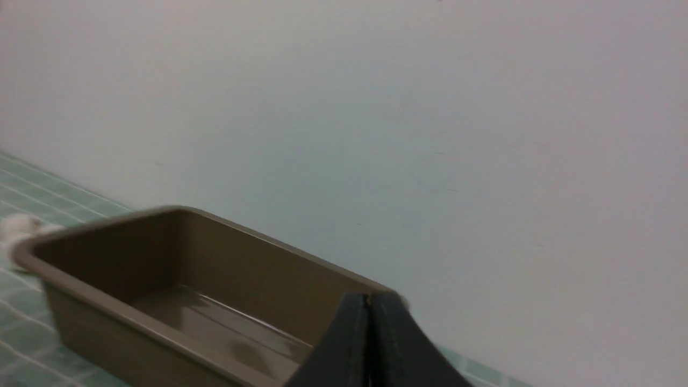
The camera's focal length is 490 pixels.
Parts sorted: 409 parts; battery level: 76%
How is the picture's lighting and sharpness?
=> Dim and rather blurry
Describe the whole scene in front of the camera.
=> An open brown bin with rounded corners sits on a grey-green surface marked with pale lines, in front of a plain pale wall. A blurry pale object is partly hidden behind the bin on the left. A dark shape, probably part of the gripper, pokes in at the bottom edge.
What depth would a depth sensor at the camera report for the plain pale wall at 430,108, in cm? A rough figure will do.
=> 56 cm, roughly.
Is the camera more than 100 cm away from point 666,300? (yes/no)
=> no
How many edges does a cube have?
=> Twelve edges
Now determine: point 507,263 or point 49,344, which is farther from the camera?
=> Point 507,263, I'd say.
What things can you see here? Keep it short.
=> A brown bin, a pale wall, a lined surface, a blurry pale object and a dark gripper part
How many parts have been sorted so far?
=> 409 parts have been sorted so far.
